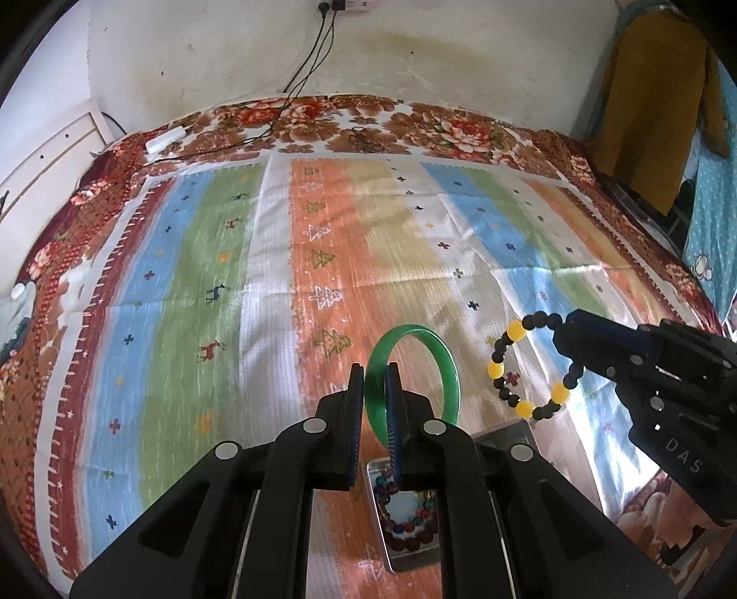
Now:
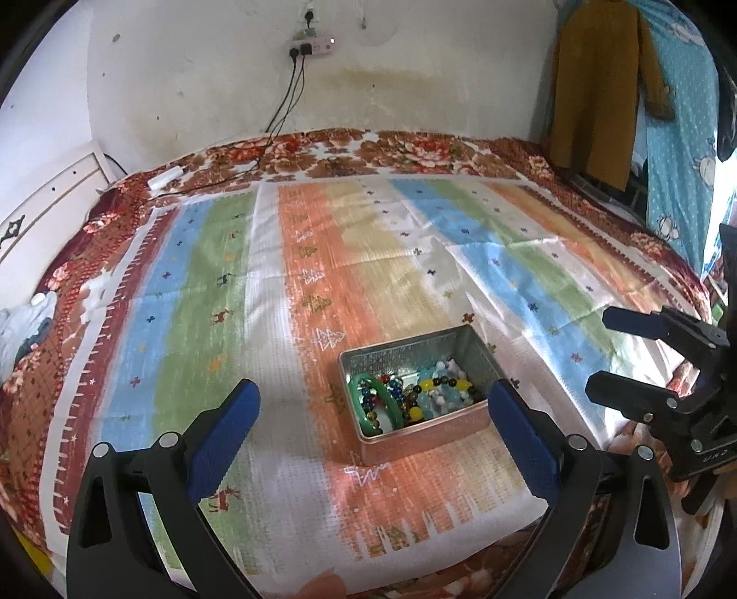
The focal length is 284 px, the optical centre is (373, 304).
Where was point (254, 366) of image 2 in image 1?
[253, 436]
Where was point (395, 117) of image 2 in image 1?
[434, 92]
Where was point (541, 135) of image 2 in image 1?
[585, 135]
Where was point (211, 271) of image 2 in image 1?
[201, 277]
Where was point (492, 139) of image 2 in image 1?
[534, 130]
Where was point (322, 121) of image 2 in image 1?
[350, 86]
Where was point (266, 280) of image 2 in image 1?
[268, 298]
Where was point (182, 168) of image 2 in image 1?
[185, 129]
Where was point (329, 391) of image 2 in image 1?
hidden
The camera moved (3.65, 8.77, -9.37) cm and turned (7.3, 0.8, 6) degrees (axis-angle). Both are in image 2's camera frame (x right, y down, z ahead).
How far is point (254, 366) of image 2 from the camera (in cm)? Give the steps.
In image 1: (253, 436)
Lens distortion: too large to triangulate
Depth ~ 30.3 cm
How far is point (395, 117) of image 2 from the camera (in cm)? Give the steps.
In image 1: (434, 92)
Lens distortion: too large to triangulate
Depth ~ 98.0 cm
